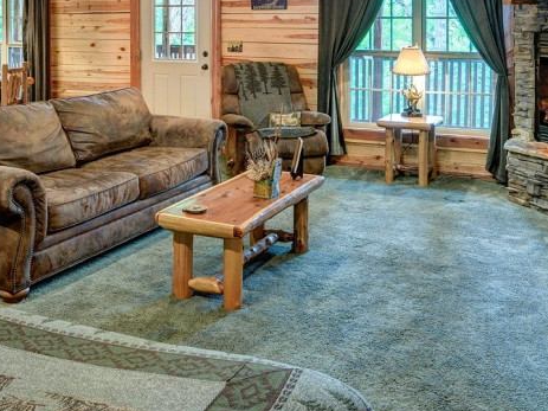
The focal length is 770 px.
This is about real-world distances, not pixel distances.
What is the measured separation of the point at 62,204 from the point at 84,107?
1331 mm

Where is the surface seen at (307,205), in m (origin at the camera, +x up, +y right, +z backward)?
(0.00, 0.19, -4.53)

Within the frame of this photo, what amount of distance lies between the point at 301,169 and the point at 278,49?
10.3 feet

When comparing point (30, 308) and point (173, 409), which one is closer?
point (173, 409)

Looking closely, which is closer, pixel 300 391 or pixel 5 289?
pixel 300 391

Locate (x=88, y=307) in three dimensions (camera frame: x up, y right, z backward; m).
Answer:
(-0.48, -0.89, -3.70)

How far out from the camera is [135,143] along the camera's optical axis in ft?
17.5

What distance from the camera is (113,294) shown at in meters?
3.87

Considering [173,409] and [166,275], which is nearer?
[173,409]

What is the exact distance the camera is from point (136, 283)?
13.2 ft

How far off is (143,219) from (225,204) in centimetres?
92

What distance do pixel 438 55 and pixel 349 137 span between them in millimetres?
1134

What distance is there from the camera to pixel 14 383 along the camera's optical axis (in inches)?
59.7

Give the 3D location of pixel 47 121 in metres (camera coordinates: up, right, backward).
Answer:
(0.51, -1.38, -4.65)

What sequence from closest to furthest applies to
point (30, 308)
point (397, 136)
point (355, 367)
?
point (355, 367), point (30, 308), point (397, 136)

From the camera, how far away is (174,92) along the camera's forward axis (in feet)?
26.5

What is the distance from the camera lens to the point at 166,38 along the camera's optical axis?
8033mm

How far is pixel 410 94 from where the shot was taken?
6.75 m

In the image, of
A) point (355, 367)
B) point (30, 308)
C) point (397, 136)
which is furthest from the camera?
point (397, 136)

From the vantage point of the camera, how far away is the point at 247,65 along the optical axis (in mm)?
7242

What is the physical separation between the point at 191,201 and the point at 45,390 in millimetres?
2492

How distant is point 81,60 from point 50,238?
5.12 meters

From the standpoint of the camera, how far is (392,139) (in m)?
6.67
